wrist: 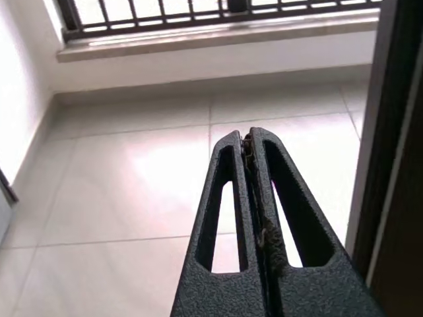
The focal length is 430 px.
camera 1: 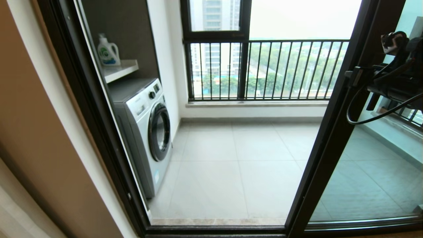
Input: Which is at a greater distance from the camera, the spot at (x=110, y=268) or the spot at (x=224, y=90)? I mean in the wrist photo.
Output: the spot at (x=224, y=90)
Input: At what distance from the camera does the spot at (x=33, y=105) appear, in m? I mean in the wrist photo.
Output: about 1.93 m
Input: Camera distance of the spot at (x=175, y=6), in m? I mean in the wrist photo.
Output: about 2.02 m
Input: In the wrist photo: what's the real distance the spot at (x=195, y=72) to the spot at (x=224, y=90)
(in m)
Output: about 0.16 m
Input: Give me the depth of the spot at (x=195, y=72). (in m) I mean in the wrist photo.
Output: about 1.98 m
